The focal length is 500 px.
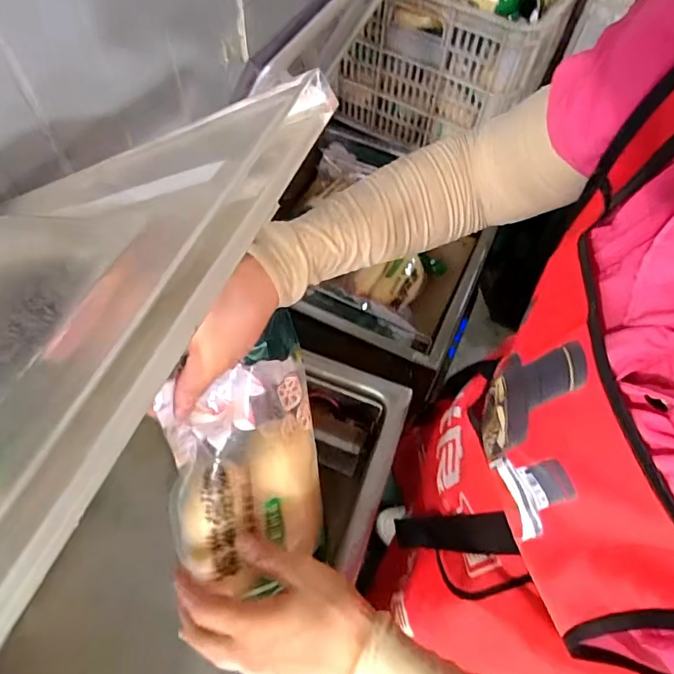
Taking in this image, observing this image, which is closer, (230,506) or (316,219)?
(316,219)

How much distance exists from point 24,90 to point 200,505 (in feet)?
1.65

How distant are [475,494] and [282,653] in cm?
19.6

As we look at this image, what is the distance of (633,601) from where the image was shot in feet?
0.76

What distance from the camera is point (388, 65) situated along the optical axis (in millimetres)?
902

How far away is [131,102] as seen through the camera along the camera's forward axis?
0.68 metres

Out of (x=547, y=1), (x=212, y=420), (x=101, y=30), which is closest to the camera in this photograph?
(x=212, y=420)

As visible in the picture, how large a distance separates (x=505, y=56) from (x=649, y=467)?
30.27 inches

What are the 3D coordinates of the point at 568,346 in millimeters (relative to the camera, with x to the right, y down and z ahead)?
(119, 4, 254)

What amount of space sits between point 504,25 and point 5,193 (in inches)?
29.24

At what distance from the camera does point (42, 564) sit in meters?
0.16

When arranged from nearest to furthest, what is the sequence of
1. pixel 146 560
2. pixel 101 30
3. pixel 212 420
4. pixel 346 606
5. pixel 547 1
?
pixel 346 606, pixel 212 420, pixel 146 560, pixel 101 30, pixel 547 1

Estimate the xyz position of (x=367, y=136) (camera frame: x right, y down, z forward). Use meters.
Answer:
(0.063, -0.415, 1.010)

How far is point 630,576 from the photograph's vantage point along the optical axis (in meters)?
0.23

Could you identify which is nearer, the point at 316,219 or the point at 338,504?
the point at 316,219

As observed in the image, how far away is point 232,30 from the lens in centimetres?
78.4

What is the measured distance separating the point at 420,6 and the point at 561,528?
810 millimetres

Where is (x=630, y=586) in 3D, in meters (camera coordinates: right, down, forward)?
(0.134, 0.113, 0.233)

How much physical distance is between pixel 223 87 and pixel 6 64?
0.34 m

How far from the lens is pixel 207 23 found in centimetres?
74.8

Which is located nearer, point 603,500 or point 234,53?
point 603,500

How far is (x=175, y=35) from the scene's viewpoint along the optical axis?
2.379 feet

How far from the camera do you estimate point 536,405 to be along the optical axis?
0.907ft
